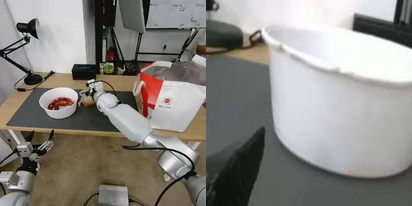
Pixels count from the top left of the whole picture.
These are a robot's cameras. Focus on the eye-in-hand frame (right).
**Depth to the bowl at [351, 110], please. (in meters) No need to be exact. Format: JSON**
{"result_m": 0.28}

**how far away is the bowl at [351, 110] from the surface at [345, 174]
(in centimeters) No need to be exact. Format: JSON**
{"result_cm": 7}

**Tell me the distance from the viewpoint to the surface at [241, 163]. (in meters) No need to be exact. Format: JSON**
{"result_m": 0.11}

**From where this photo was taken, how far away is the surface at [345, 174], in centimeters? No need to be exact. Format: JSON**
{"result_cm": 32}

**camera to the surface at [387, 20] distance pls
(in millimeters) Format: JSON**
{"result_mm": 815}

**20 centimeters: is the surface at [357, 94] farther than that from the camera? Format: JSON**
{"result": true}

